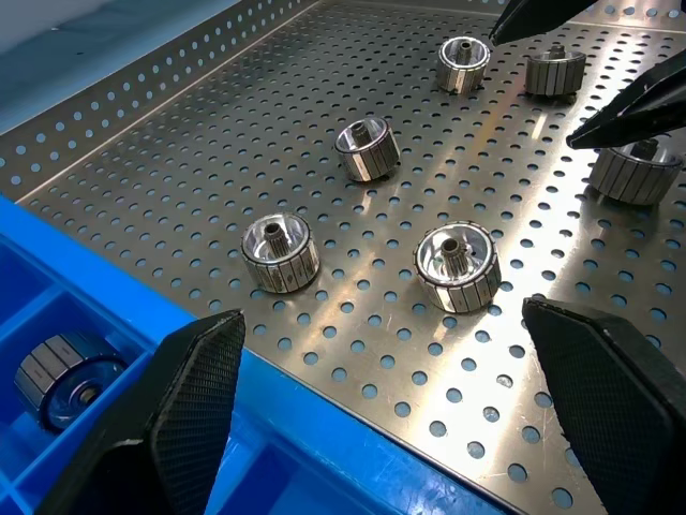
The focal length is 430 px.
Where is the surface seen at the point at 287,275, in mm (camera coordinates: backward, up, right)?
(-211, -7, -28)

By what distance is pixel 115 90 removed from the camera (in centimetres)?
33.6

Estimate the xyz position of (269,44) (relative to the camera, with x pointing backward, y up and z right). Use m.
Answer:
(-0.402, 0.209, -0.071)

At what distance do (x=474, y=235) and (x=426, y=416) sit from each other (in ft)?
0.278

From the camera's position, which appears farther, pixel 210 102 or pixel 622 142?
pixel 210 102

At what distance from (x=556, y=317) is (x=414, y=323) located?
11.0cm

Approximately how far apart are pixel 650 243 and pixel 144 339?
0.230 metres

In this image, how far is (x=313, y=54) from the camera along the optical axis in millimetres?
377

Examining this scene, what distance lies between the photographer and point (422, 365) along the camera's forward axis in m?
0.182

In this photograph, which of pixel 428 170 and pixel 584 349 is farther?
pixel 428 170

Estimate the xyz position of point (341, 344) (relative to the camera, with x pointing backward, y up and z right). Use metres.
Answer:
(-0.193, -0.038, -0.001)

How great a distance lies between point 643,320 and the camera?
0.597 ft

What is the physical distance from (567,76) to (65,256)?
31.4 cm

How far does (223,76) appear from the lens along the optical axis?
37.3 cm

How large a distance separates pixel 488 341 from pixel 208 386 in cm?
13.8

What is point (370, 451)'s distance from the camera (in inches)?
4.20

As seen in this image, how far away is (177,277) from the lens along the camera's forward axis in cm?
23.1

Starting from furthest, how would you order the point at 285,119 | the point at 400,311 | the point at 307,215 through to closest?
the point at 285,119
the point at 307,215
the point at 400,311

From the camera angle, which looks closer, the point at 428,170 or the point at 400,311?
the point at 400,311

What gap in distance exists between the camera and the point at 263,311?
0.210 metres

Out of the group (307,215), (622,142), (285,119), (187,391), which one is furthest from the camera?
(285,119)

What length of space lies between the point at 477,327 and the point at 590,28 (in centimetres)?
31.5

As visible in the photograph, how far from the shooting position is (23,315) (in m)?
0.161
